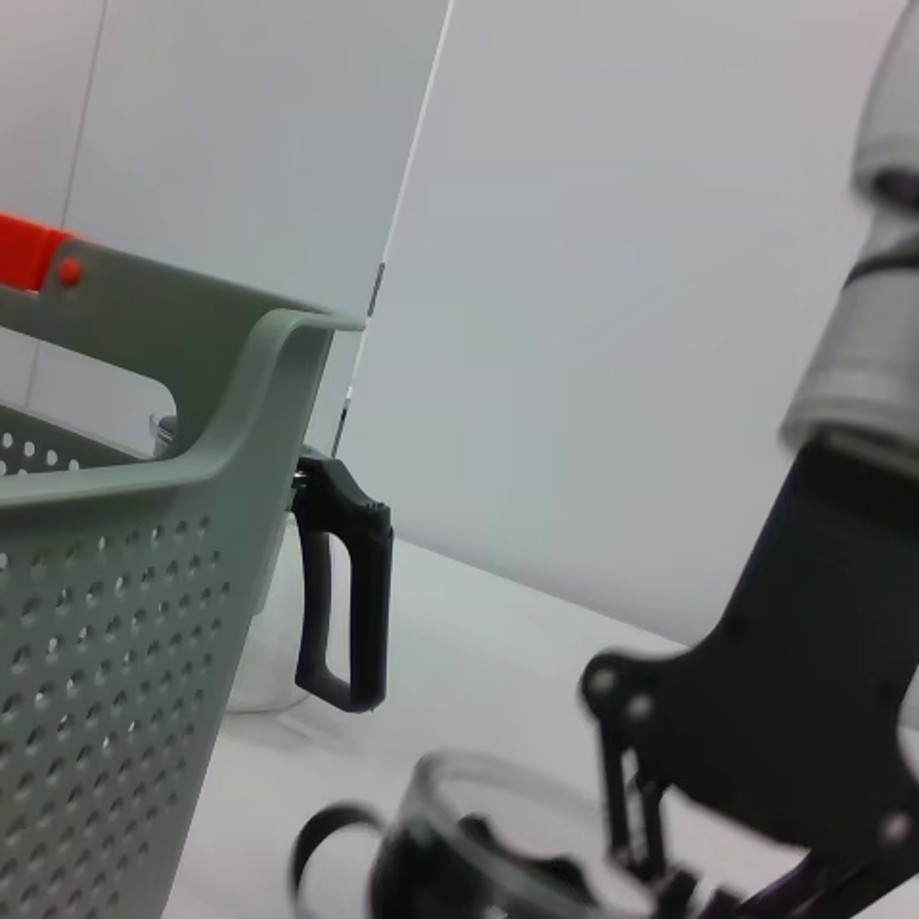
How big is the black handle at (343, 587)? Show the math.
Actual span ≈ 10.5 cm
Endpoints: (343, 464), (343, 709)
Apparent span = 709 - 464 = 245 px
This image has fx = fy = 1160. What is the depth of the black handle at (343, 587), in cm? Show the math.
Distance from the camera = focal length × actual span / apparent span = 1160 × 10.5 / 245 = 49.7 cm
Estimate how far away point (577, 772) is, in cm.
54.7
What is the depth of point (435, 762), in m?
0.492
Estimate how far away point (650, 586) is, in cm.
82.8
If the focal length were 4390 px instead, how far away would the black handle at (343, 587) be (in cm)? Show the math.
Distance from the camera = focal length × actual span / apparent span = 4390 × 10.5 / 245 = 188.1 cm
